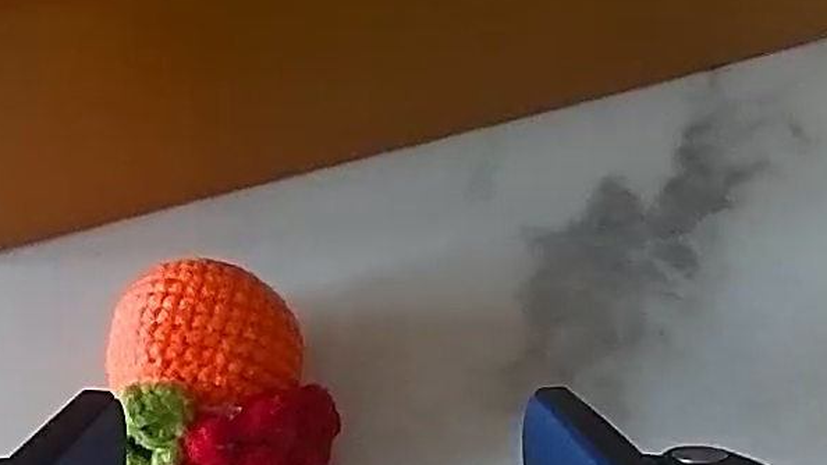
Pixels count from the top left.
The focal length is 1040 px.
If the orange box at (106, 21) were set centered on the orange crochet fruit at (199, 323), would some of the orange crochet fruit at (199, 323) still show around it when seen from above?
(A) yes
(B) no
B
True or false: the orange box at (106, 21) is not smaller than the orange crochet fruit at (199, 323) in real life?
(A) false
(B) true
B
Pushing the orange box at (106, 21) from its left side in the image, would it travel toward the edge or the middle of the photo?
(A) the edge
(B) the middle
B
If this photo were printed on thin paper, held up to a light and viewed from the back, on which side would the orange box at (106, 21) be: left or right?
(A) left
(B) right
B
